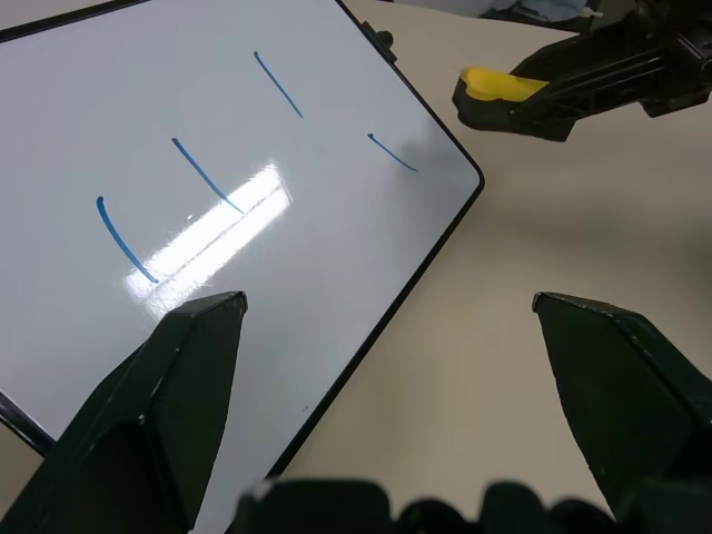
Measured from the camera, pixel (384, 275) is 22.8 cm away.
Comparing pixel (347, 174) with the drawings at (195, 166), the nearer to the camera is the drawings at (195, 166).
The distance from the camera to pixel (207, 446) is 7.7 cm.
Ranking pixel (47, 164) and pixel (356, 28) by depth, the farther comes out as pixel (356, 28).
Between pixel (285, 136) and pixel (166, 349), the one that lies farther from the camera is pixel (285, 136).
